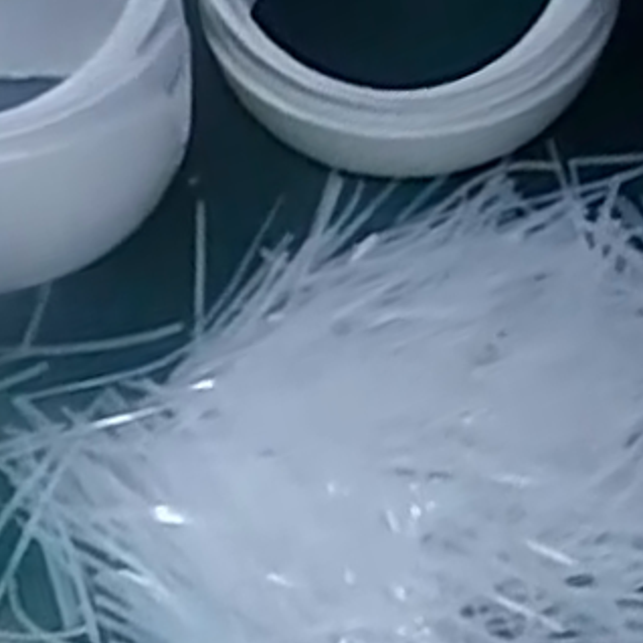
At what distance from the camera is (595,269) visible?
371 millimetres

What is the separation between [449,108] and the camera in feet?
1.240

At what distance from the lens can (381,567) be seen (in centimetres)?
32.8

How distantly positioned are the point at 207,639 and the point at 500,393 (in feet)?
0.304

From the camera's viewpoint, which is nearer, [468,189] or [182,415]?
[182,415]

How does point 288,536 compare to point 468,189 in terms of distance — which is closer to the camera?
point 288,536

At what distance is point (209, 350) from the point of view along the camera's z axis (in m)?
0.367

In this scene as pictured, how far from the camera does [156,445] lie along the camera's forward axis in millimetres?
350

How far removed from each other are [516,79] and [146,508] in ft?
0.487

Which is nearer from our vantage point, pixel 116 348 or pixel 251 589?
pixel 251 589

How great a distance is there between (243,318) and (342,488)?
5.8cm

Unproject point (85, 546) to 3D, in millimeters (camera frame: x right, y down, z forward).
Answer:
(-57, 54, 342)

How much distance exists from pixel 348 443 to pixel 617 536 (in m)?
0.067

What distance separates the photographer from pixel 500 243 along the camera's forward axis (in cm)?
37.7

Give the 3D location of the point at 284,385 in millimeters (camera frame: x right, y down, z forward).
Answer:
(-9, 16, 357)

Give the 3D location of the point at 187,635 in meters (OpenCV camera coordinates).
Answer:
(-0.031, 0.072, 0.326)

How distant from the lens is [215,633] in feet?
1.063

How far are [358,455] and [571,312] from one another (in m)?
0.068

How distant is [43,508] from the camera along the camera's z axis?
1.137ft

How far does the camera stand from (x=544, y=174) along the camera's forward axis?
395 millimetres

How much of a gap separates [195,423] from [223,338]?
0.092 feet
